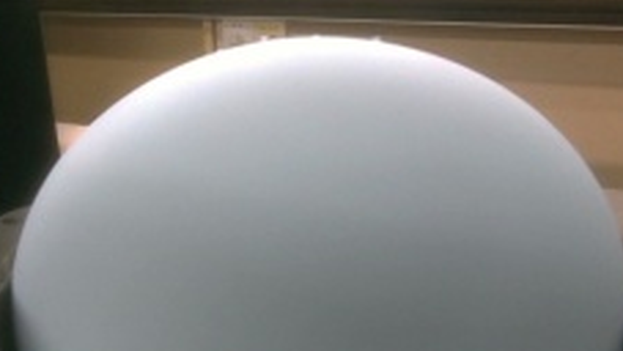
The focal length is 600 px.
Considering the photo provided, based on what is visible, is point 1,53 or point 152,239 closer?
point 152,239

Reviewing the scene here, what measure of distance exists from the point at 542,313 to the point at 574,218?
0.012 meters

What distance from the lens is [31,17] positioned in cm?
116.2

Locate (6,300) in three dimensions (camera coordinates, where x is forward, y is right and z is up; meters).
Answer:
(0.072, -0.039, -0.016)

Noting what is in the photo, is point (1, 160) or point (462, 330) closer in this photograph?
point (462, 330)

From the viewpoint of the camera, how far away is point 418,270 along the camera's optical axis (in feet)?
0.215

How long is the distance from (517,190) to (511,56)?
1448 mm

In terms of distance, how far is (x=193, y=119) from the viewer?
0.225 feet

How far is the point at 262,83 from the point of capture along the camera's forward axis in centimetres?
7.0

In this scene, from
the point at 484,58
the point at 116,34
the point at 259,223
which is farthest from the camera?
the point at 116,34

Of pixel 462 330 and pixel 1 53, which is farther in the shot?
pixel 1 53

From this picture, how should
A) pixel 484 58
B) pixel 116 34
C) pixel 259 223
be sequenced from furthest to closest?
pixel 116 34, pixel 484 58, pixel 259 223

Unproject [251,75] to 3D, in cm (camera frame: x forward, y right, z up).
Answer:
(7.1, -0.7, 1.2)

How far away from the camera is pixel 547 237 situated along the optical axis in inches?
2.76

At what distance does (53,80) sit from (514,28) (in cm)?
133.7

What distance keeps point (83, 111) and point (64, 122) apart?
9.4 centimetres

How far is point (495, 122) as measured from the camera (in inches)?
2.84

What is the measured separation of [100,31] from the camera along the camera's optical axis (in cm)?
171.3

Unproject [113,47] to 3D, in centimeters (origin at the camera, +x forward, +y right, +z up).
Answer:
(172.5, -58.8, 38.0)

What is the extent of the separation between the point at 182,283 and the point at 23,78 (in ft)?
4.338

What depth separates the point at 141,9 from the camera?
3.601ft

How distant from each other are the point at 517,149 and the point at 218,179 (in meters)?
0.034

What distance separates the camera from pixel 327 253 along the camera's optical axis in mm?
65
